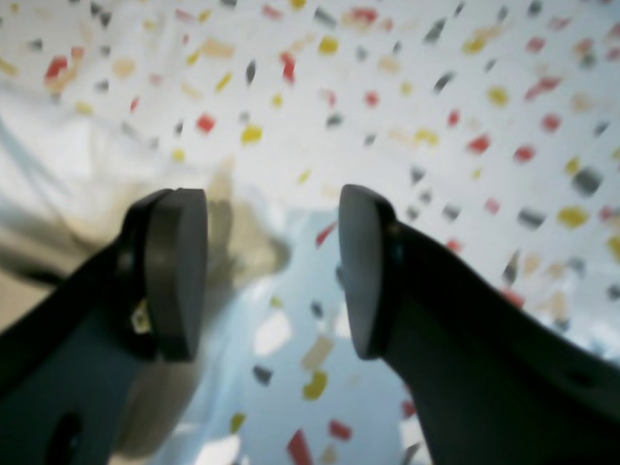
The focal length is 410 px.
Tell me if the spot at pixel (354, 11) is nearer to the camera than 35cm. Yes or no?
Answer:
yes
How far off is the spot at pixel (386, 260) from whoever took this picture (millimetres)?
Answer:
85mm
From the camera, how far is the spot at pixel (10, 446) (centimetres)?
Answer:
5.0cm
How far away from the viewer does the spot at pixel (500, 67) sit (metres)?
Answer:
0.252m
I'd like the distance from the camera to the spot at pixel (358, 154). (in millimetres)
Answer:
223mm
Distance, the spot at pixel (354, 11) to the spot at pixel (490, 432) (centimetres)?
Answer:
25.9cm
